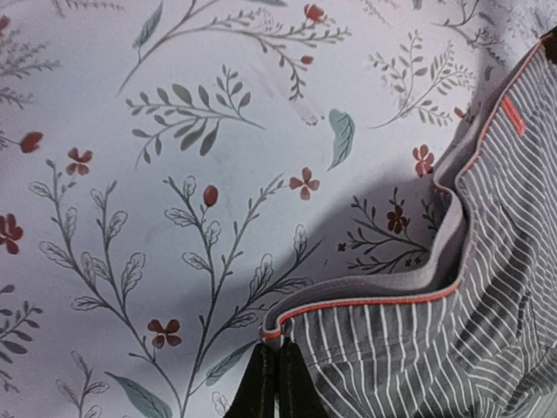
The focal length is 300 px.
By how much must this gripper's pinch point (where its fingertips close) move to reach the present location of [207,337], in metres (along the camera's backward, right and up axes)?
(-0.015, -0.028, -0.001)

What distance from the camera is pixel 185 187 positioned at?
0.359 feet

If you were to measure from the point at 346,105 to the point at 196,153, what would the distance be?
2.78 inches

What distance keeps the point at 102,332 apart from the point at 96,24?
0.133m

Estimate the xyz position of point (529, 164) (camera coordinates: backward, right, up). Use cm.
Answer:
(-15.7, 18.1, 2.9)

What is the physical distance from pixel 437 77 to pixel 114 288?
0.196 m

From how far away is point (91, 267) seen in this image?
0.322 feet

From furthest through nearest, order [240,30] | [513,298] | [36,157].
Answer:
[513,298] → [240,30] → [36,157]

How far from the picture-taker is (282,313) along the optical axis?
104mm

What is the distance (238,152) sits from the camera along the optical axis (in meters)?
0.115

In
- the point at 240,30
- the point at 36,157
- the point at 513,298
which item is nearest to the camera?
the point at 36,157

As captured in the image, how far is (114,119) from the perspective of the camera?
0.103 m

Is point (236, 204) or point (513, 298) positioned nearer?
point (236, 204)

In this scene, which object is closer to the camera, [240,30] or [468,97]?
[240,30]

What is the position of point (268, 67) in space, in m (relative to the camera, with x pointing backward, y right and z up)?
(-0.120, -0.003, 0.060)

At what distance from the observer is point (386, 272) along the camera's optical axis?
131 millimetres

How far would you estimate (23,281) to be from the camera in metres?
0.089

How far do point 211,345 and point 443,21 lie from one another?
23.4cm

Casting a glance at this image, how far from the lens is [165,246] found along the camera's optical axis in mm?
106

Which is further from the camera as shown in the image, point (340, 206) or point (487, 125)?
point (487, 125)

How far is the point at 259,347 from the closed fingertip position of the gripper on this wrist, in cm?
1.2

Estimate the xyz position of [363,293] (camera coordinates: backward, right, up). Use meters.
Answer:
(-0.118, 0.037, -0.037)

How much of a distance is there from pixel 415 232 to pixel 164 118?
0.126 meters

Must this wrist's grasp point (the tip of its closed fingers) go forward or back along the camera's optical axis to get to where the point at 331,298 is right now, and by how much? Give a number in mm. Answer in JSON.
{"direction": "forward", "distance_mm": 22}

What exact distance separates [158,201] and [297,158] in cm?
5.8

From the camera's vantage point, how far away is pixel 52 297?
9.3 cm

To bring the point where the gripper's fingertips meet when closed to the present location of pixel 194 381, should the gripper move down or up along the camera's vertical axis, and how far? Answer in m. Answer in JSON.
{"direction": "down", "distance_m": 0.022}
